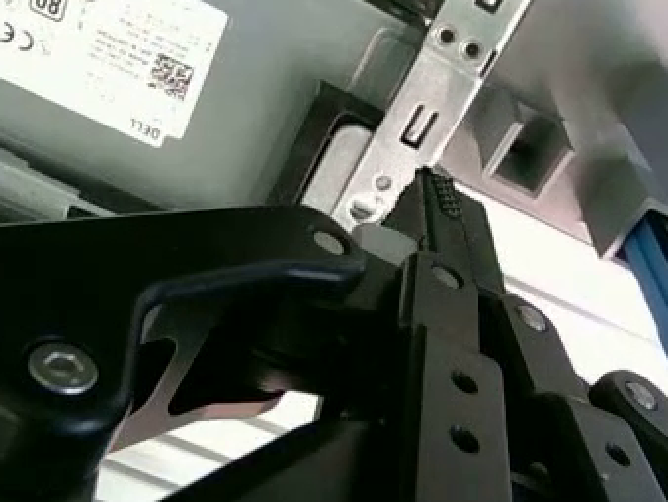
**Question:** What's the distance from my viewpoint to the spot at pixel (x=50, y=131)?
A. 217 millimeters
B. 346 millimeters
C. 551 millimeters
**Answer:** A

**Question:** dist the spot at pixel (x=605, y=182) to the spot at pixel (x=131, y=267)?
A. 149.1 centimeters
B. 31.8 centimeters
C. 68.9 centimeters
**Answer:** B

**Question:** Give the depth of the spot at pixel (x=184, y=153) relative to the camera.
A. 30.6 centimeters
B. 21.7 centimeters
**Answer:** B

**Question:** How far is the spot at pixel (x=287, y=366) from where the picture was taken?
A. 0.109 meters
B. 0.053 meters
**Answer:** A

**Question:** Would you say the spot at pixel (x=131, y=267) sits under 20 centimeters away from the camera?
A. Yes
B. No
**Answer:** A

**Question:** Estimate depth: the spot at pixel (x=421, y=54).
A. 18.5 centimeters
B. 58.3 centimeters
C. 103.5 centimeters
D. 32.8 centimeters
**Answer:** A

